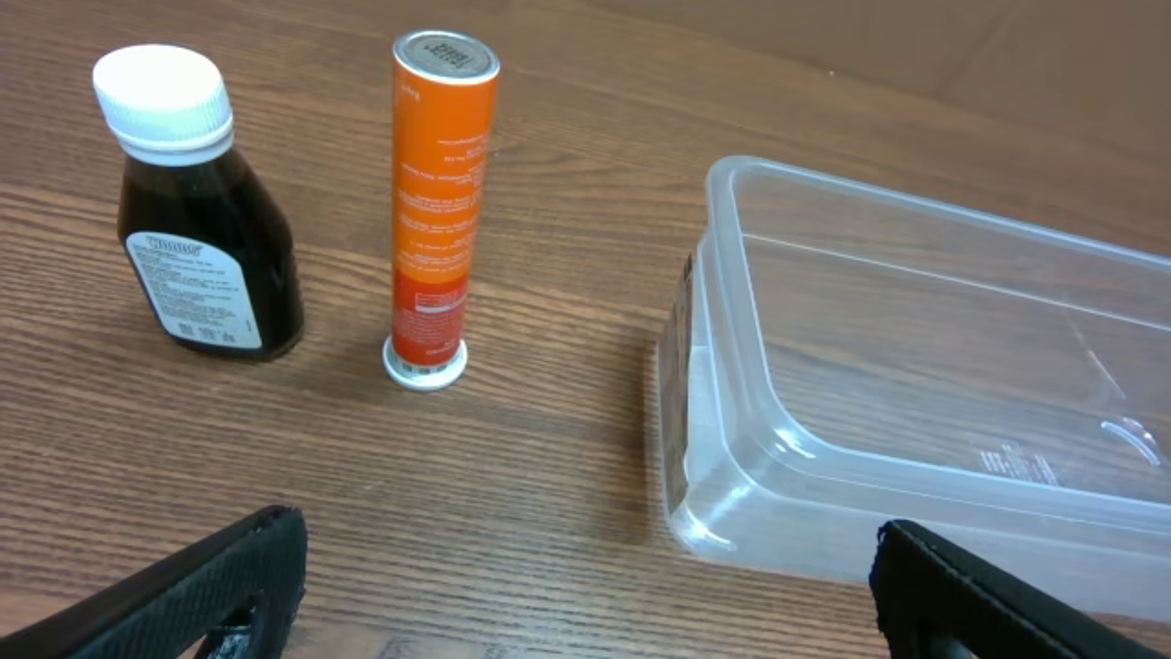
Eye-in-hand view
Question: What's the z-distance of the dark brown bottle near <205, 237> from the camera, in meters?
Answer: 0.183 meters or so.

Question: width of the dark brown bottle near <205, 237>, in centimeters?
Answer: I'd put it at 4.6 centimeters.

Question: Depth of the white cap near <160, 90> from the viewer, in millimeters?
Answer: I'd estimate 155 millimeters.

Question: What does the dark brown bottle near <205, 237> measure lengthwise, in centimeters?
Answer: I'd guess 11.0 centimeters.

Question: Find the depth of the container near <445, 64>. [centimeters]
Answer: It's roughly 15.0 centimeters from the lens.

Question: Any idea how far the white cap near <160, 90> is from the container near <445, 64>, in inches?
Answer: My estimate is 3.0 inches.

